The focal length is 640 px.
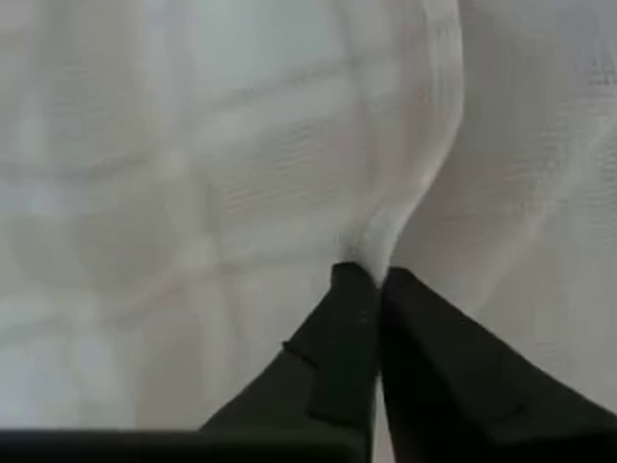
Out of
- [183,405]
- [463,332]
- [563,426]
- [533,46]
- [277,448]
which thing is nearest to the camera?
[277,448]

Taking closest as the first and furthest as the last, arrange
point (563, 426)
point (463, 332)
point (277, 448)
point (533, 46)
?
1. point (277, 448)
2. point (563, 426)
3. point (463, 332)
4. point (533, 46)

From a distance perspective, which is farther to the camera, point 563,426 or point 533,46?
point 533,46

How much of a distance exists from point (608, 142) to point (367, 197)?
0.053 meters

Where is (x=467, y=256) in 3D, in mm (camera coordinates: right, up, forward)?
(35, -5, 141)

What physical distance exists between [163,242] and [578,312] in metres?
0.096

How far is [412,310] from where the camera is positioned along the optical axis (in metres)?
0.086

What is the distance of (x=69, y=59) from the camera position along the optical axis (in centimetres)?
14.4

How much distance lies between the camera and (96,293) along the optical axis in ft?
0.514

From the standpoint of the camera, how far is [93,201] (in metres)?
0.151

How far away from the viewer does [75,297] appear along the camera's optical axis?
15.8 cm

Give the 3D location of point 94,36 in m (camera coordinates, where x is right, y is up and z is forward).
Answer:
(-0.048, 0.044, 0.141)

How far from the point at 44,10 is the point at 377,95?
0.078 meters

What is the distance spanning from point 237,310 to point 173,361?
0.071ft

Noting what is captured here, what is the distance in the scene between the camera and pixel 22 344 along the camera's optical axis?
163 mm

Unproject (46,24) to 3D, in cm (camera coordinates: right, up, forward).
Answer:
(-6.0, 4.7, 14.4)

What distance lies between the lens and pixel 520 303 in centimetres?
14.3

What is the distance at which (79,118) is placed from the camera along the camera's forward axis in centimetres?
14.7

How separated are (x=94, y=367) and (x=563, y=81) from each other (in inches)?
5.06

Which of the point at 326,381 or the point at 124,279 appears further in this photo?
the point at 124,279

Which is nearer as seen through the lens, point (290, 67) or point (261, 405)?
point (261, 405)

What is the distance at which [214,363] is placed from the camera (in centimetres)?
15.5
